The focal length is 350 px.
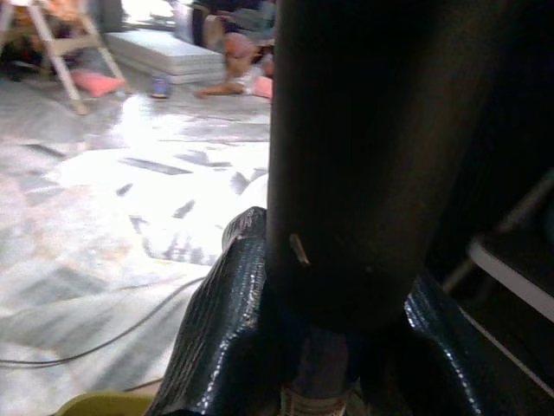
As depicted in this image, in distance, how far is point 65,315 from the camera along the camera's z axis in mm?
931

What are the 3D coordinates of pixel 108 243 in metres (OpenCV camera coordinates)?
(-0.563, 0.135, 1.171)

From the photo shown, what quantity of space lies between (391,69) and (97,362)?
3.304 ft

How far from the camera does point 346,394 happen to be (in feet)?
0.23

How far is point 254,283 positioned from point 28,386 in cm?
100.0

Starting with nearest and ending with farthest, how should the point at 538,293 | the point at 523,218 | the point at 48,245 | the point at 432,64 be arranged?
the point at 432,64
the point at 538,293
the point at 523,218
the point at 48,245

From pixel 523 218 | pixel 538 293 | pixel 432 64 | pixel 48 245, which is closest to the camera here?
pixel 432 64

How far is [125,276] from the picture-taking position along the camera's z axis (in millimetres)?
1073

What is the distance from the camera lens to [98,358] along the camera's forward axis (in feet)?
2.84

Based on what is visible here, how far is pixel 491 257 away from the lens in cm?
81.5

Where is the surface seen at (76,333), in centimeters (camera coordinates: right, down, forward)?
(-51.6, 33.3, 90.2)

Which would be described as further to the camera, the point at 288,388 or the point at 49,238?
the point at 49,238

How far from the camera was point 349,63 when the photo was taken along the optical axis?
0.06 m

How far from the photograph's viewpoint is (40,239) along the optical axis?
1.13 metres

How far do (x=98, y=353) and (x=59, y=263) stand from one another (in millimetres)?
346

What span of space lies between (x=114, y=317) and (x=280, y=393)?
103.4 cm

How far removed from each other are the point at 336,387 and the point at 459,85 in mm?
59

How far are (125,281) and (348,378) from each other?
3.655 ft

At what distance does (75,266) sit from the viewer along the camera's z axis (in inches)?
42.01

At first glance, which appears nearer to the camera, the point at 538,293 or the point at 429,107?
the point at 429,107

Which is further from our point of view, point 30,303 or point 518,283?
point 30,303

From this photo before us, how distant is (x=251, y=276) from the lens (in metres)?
0.06

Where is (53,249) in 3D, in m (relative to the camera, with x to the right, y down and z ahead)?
(-0.706, 0.144, 1.105)
